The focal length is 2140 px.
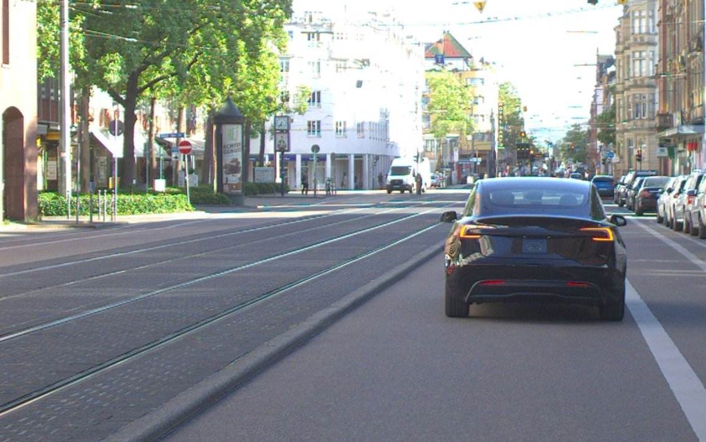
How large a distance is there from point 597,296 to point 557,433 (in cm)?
800

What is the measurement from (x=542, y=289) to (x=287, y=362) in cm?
453

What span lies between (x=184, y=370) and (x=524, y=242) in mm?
5679

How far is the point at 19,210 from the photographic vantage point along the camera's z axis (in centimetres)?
6566

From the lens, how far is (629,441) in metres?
12.5

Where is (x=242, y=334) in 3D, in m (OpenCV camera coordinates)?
(-1.01, 1.02, 19.51)

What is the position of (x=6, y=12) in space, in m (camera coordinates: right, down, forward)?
(-10.52, -6.31, 65.28)

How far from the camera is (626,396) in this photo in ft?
49.3

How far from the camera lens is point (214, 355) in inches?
673

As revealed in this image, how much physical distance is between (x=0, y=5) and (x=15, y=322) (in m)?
44.3

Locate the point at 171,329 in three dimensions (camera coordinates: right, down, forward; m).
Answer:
(-1.74, 1.03, 20.58)

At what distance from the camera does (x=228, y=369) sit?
51.7 feet

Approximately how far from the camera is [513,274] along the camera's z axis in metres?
20.7

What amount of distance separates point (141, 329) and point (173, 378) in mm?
5229

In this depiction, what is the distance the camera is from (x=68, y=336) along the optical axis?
19437 millimetres

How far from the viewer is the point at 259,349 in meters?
17.7

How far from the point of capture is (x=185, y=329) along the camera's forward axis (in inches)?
806

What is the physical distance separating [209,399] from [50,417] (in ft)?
3.78
